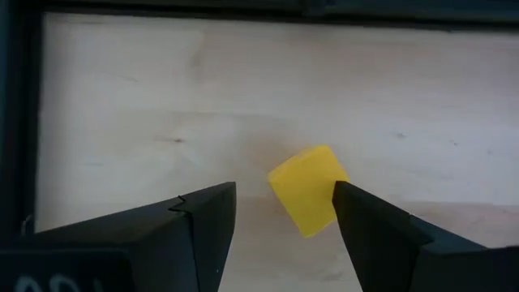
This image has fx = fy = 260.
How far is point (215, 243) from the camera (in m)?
0.07
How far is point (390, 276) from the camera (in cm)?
6.8
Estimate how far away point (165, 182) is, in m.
0.14
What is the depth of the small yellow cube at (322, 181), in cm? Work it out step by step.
True size ≈ 3.1 cm
Opposite edges: (284, 207), (343, 168)
Size in the image = sqrt((343 - 284)^2 + (207 - 168)^2) = 71 px
Distance = focal length * true size / size in the image = 260 * 3.1 / 71 = 11.4 cm
